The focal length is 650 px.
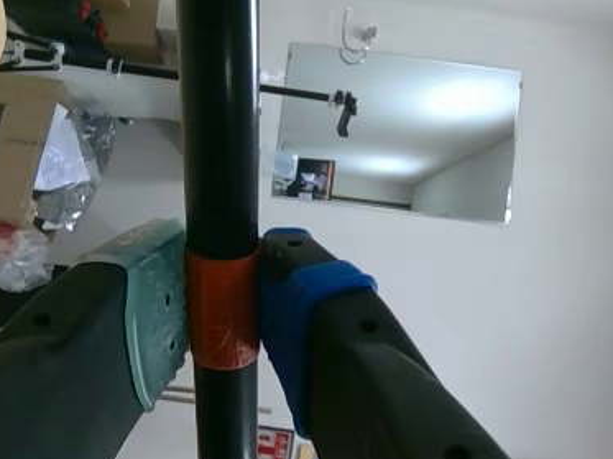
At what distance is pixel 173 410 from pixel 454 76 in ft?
5.455

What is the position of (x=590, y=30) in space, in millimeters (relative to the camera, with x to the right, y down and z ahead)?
(1093, -766, 2495)

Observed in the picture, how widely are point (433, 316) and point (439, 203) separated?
0.447 metres

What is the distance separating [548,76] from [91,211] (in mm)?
1850

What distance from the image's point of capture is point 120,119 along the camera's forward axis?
2.474 meters

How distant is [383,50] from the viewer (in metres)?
2.521

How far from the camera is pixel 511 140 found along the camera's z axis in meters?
2.514

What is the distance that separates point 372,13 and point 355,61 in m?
0.195

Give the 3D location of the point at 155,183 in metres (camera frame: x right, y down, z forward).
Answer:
(-0.596, -0.181, 2.516)

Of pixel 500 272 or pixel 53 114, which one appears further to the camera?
pixel 500 272

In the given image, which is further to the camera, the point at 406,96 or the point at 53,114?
the point at 406,96

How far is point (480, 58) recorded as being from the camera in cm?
250.9

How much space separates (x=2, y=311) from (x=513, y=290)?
185.8 cm

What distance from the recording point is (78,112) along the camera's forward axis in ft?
7.209

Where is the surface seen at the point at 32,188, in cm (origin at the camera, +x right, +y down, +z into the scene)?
(-82.8, -12.4, 190.9)

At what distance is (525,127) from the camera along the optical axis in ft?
8.189

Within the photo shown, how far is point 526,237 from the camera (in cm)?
247.8

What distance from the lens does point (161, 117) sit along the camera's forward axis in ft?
8.073

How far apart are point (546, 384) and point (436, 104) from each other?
3.771 feet

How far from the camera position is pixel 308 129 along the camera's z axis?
254.4 cm
